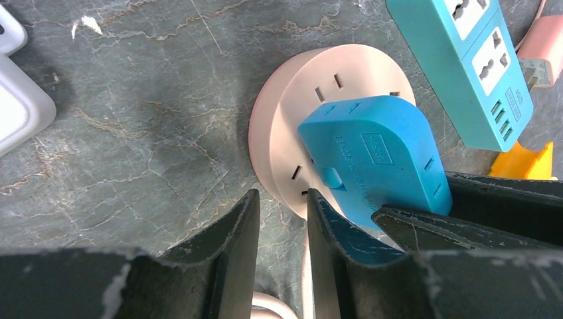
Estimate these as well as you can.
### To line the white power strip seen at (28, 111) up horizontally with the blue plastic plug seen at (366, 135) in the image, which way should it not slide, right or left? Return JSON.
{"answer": "left"}

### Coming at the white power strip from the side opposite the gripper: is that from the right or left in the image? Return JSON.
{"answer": "left"}

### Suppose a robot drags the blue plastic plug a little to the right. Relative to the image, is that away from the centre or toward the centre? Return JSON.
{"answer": "away from the centre"}

